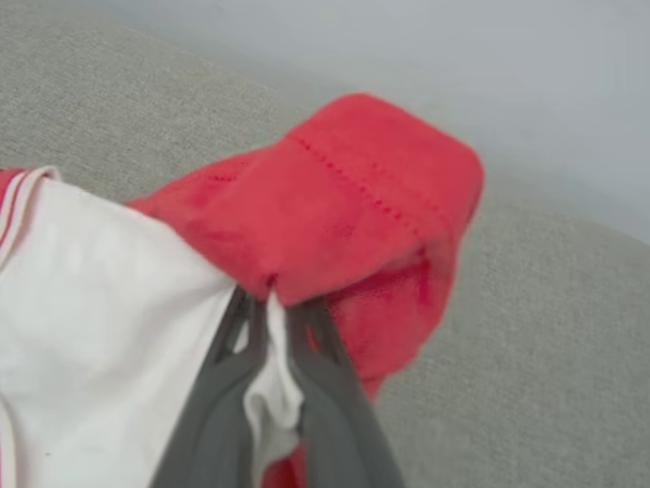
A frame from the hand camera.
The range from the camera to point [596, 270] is 313 millimeters.
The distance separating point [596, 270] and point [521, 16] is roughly 191 millimeters.
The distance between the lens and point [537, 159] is 471 millimeters.
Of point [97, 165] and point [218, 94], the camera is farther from point [218, 94].
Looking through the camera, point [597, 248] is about 327 millimeters away.
